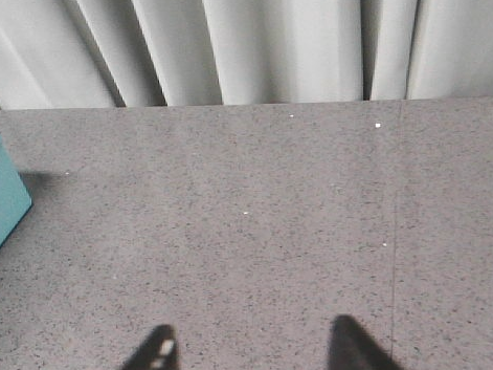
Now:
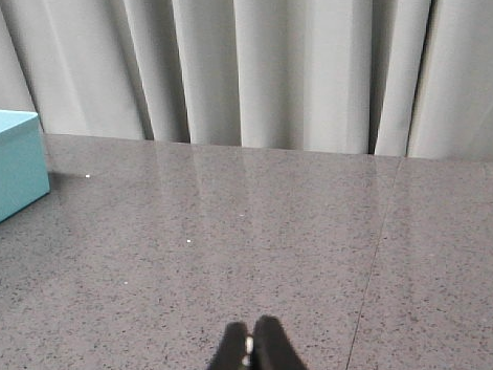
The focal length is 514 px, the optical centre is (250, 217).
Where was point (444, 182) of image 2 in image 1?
[451, 137]
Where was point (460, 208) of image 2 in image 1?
[472, 173]
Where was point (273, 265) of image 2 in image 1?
[293, 282]
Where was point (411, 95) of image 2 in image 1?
[409, 37]
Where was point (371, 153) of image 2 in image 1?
[367, 98]
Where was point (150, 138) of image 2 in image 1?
[120, 104]
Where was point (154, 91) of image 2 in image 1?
[115, 55]
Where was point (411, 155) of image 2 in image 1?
[412, 96]
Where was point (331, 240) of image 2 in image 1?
[346, 238]
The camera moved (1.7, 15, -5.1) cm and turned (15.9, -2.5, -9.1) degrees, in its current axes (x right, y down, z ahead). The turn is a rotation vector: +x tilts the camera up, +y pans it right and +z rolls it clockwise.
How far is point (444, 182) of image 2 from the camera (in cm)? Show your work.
Match in image 1: (451, 137)
Lens distortion: small
Without the rotation = (451, 137) rotated by (-15.9, 2.5, 9.1) degrees = (477, 315)
Shift in y = 315 - 182 = 133 px
Pixels from centre = 315 - 217 = 98 px
Depth = (focal length * move down - pixels from centre * move ahead) / shift = (514 * 15 - 98 * (-5.1)) / 133 = (7710 - (-499.8)) / 133 = 8209.8 / 133 = 61.7 cm
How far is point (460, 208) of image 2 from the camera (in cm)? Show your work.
Match in image 1: (472, 173)
Lens distortion: small
Without the rotation = (472, 173) rotated by (-15.9, 2.5, 9.1) degrees = (498, 357)
Shift in y = 357 - 208 = 149 px
Pixels from centre = 357 - 217 = 140 px
Depth = (focal length * move down - pixels from centre * move ahead) / shift = (514 * 15 - 140 * (-5.1)) / 149 = (7710 - (-714)) / 149 = 8424 / 149 = 56.5 cm
